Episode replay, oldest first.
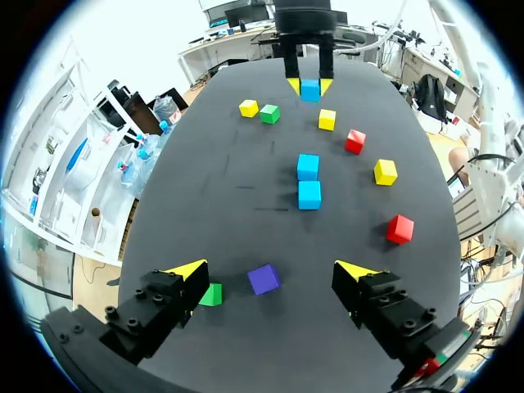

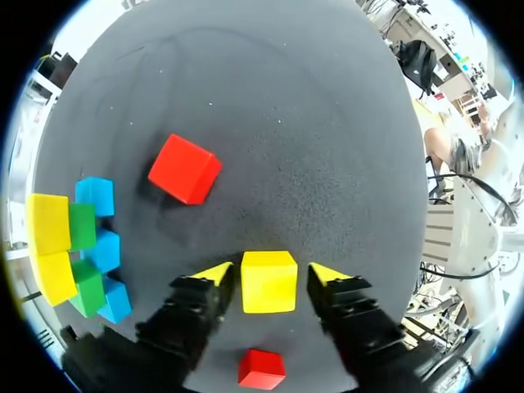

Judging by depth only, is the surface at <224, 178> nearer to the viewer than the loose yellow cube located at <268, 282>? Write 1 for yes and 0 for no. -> 0
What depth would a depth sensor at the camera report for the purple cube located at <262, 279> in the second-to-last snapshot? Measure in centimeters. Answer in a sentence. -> The scene depth at the purple cube located at <262, 279> in the second-to-last snapshot is 18.9 centimetres.
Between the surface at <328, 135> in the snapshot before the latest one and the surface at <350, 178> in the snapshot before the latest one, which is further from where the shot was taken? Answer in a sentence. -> Between the surface at <350, 178> in the snapshot before the latest one and the surface at <328, 135> in the snapshot before the latest one, the more distant from the lens is the surface at <328, 135> in the snapshot before the latest one.
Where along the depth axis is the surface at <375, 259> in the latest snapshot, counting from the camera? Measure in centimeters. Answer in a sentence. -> As far as I can tell, the surface at <375, 259> in the latest snapshot is 12.2 centimetres from the camera.
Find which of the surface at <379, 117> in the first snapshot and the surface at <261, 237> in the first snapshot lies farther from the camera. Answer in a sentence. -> Of the two, the surface at <379, 117> in the first snapshot and the surface at <261, 237> in the first snapshot, the farther is the surface at <379, 117> in the first snapshot.
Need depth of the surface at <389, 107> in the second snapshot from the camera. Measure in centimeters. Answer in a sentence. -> The surface at <389, 107> in the second snapshot lies at roughly 13.2 centimetres from the camera.
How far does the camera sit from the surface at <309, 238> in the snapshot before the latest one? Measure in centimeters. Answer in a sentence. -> From the lens, the surface at <309, 238> in the snapshot before the latest one is about 23.0 centimetres away.
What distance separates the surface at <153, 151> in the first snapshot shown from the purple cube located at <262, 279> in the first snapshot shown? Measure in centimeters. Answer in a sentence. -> The purple cube located at <262, 279> in the first snapshot shown lies at a distance from the surface at <153, 151> in the first snapshot shown of about 125.0 centimetres.
